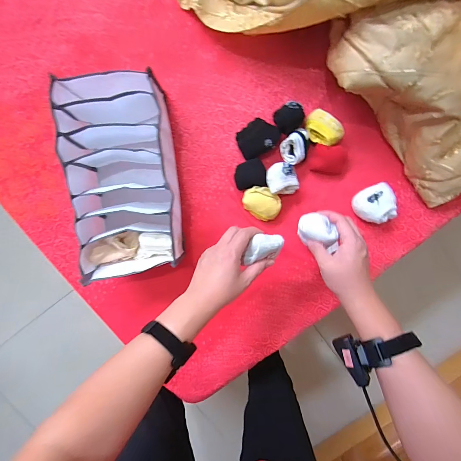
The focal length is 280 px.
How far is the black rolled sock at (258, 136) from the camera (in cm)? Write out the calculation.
Edges: (240, 151), (276, 126)
Actual span ~ 9.1 cm
Span in pixels = sqrt((276 - 240)**2 + (151 - 126)**2) = 44 px
Depth = focal length * actual span / span in pixels = 280 * 9.1 / 44 = 57.9 cm
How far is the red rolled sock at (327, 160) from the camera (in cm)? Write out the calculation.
Edges: (308, 159), (347, 159)
Actual span ~ 8.3 cm
Span in pixels = 347 - 308 = 39 px
Depth = focal length * actual span / span in pixels = 280 * 8.3 / 39 = 59.6 cm
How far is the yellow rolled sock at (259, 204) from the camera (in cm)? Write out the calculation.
Edges: (242, 203), (281, 203)
Actual span ~ 8.4 cm
Span in pixels = 281 - 242 = 39 px
Depth = focal length * actual span / span in pixels = 280 * 8.4 / 39 = 60.3 cm
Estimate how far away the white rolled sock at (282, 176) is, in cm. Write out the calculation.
Edges: (265, 179), (298, 179)
Actual span ~ 6.8 cm
Span in pixels = 298 - 265 = 33 px
Depth = focal length * actual span / span in pixels = 280 * 6.8 / 33 = 57.7 cm
